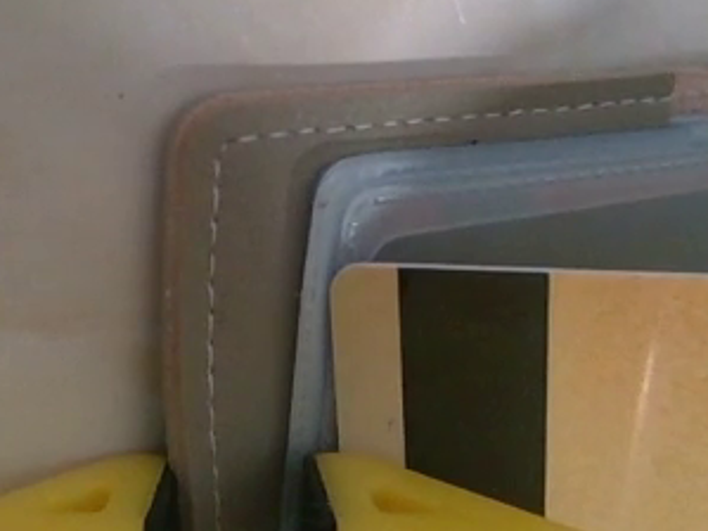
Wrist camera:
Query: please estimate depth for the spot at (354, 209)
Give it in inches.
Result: 3.4 inches.
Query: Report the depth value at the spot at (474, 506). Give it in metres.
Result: Depth: 0.081 metres.
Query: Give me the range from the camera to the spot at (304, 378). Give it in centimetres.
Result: Somewhere near 8.9 centimetres.
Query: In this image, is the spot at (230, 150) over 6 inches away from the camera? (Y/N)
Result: N
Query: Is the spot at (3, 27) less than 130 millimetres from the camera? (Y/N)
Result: Y
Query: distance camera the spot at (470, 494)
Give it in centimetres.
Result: Roughly 8.4 centimetres.
